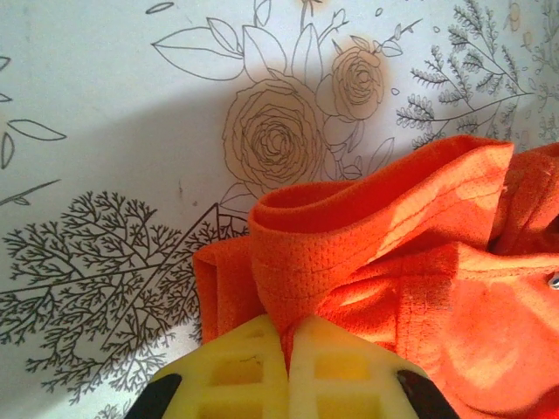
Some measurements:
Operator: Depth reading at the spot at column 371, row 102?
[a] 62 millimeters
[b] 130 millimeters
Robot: [b] 130 millimeters
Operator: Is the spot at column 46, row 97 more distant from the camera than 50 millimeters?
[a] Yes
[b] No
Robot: [a] Yes
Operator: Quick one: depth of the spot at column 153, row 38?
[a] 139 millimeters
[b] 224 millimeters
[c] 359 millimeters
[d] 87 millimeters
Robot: [d] 87 millimeters
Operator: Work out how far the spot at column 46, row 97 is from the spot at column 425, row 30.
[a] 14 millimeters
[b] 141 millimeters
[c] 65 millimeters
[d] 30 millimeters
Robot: [b] 141 millimeters
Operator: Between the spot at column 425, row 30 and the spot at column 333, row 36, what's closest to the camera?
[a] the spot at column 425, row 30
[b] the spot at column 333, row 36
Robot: [b] the spot at column 333, row 36
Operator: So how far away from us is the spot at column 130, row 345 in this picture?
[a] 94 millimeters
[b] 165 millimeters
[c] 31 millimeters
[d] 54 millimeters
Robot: [a] 94 millimeters
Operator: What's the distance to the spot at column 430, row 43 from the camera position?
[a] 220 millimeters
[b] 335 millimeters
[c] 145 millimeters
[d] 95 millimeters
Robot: [c] 145 millimeters
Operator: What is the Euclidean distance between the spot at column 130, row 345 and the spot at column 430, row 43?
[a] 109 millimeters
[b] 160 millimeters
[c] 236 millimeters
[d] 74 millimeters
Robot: [b] 160 millimeters
